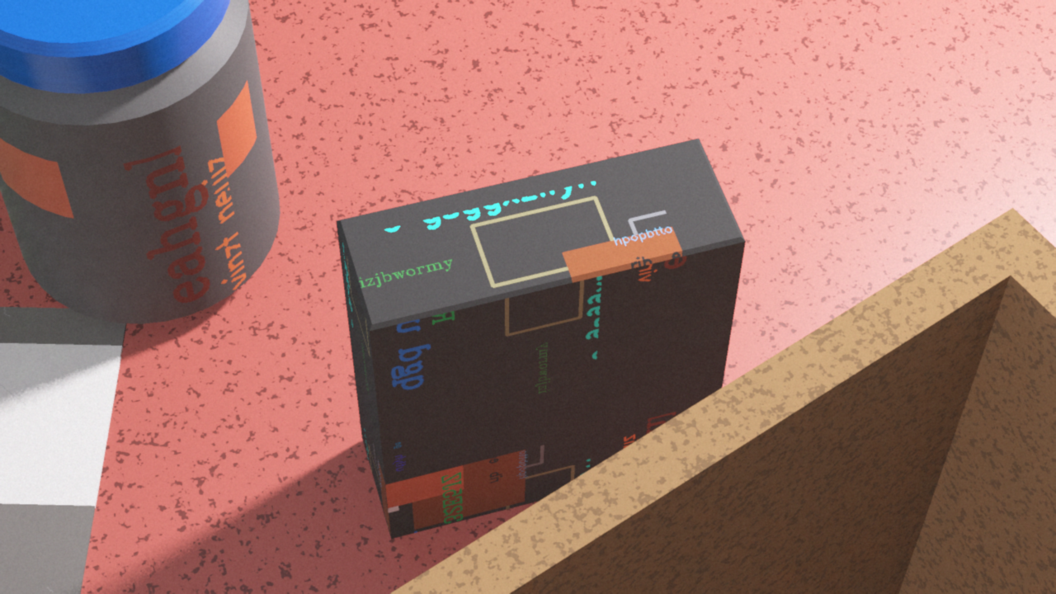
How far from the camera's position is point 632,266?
383mm

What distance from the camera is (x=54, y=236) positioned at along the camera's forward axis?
44.5 centimetres

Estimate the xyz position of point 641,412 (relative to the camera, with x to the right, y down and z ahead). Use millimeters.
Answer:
(25, 25, 429)

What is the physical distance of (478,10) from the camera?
0.537 metres

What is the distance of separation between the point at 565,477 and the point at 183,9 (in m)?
0.133

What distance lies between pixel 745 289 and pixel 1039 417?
10.32 inches

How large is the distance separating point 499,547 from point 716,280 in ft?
0.683

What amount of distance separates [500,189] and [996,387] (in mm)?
180

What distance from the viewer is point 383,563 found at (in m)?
0.439

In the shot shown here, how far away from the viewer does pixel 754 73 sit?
525 millimetres

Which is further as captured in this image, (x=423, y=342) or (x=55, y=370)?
(x=55, y=370)

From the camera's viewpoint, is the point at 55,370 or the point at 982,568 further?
the point at 55,370

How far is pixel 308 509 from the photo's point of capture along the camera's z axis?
44.7 cm

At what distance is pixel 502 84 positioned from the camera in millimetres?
522

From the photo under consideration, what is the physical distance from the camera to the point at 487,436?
41.8 centimetres

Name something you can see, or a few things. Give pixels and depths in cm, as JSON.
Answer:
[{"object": "box", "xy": [535, 327], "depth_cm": 39.0}]

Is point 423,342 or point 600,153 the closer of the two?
point 423,342

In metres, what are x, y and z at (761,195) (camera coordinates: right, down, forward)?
(0.059, -0.026, 0.501)
